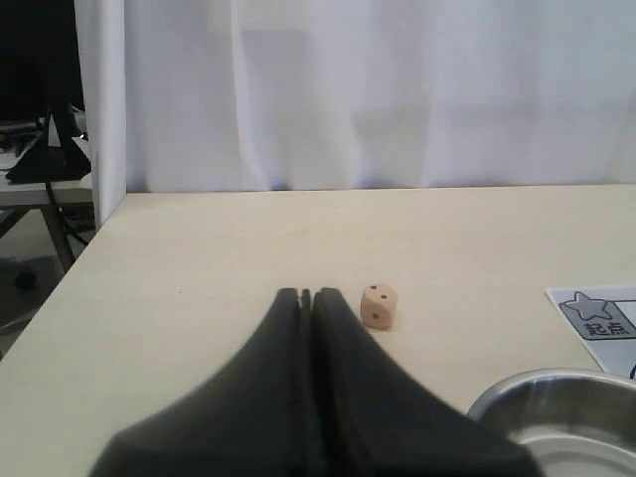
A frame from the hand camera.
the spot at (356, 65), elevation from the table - 17cm
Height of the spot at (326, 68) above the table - 17cm
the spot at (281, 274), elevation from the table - 0cm
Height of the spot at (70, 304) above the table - 0cm
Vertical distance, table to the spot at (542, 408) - 2cm
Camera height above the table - 29cm
